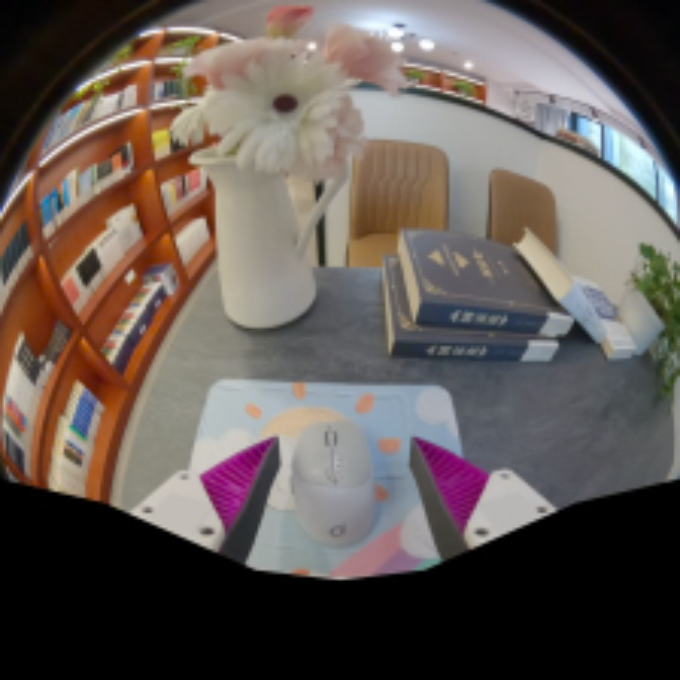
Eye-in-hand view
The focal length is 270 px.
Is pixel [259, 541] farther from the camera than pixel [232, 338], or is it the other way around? pixel [232, 338]
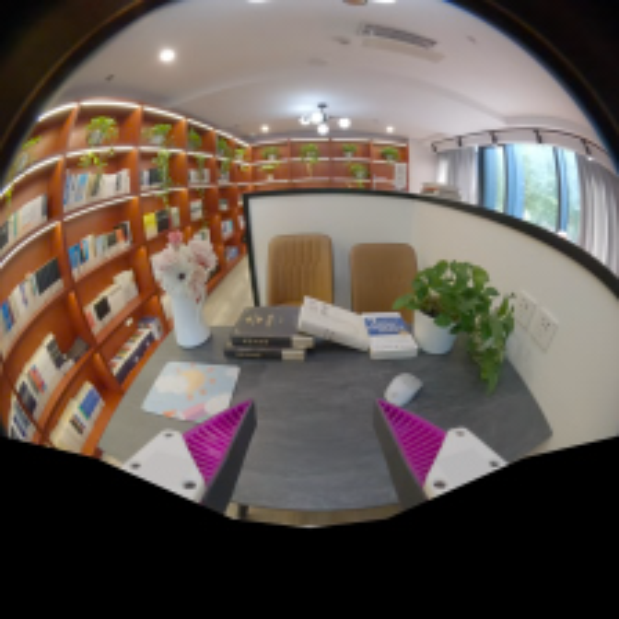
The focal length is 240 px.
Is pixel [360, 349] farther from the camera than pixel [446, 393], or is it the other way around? pixel [360, 349]
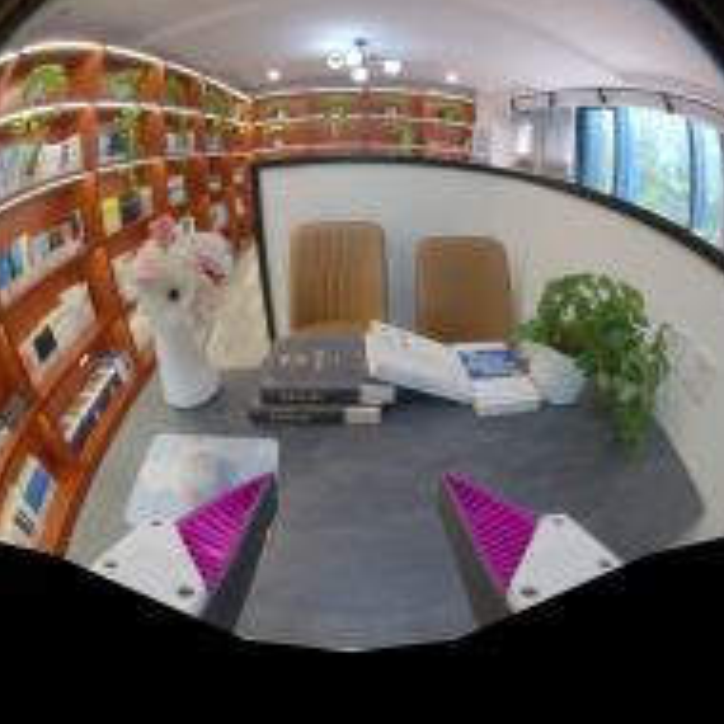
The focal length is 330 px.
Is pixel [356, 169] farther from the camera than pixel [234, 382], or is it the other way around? pixel [356, 169]
